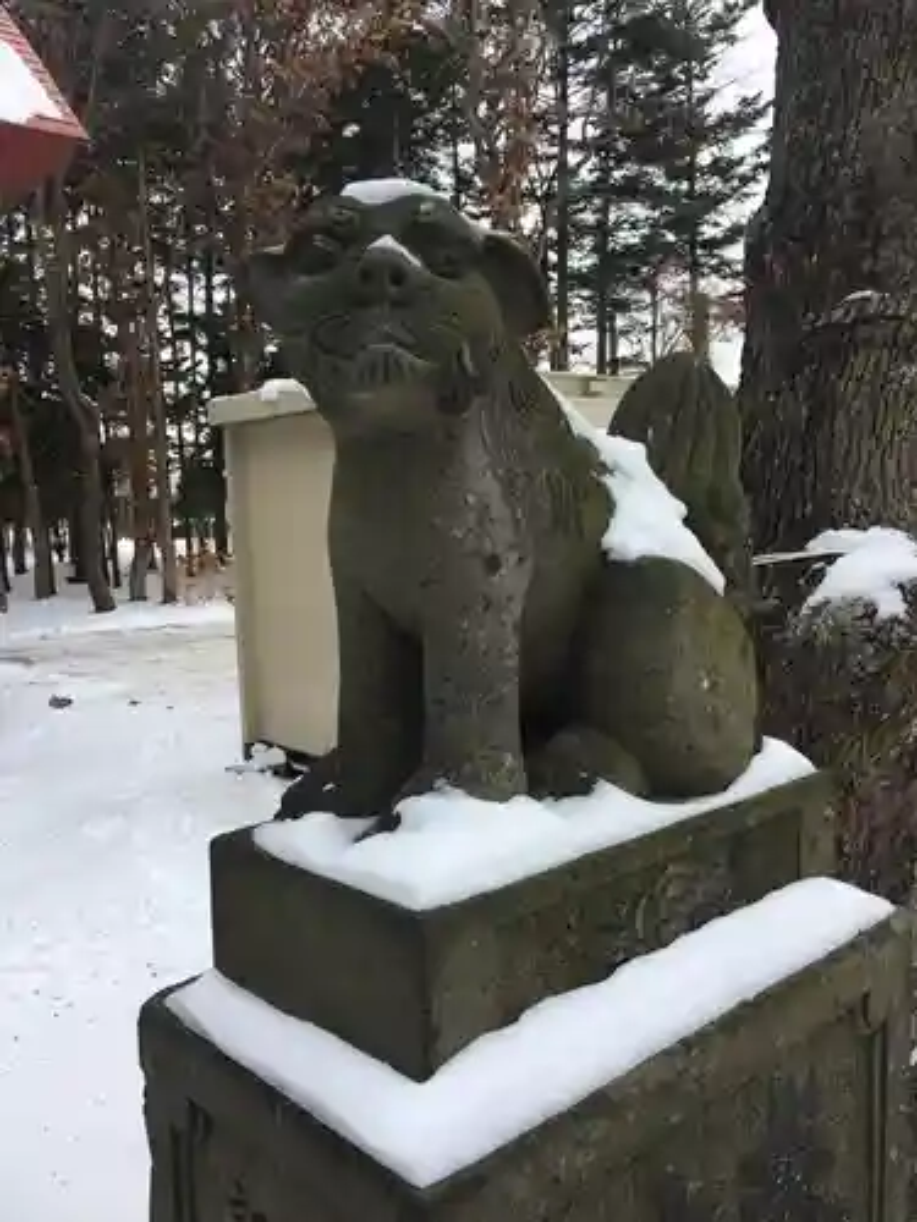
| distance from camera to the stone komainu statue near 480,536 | 80 in. |
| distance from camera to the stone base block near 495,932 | 78 in. |
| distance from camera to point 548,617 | 87 in. |
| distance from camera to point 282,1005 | 83 in. |
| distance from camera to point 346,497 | 83 in. |
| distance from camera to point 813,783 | 95 in. |
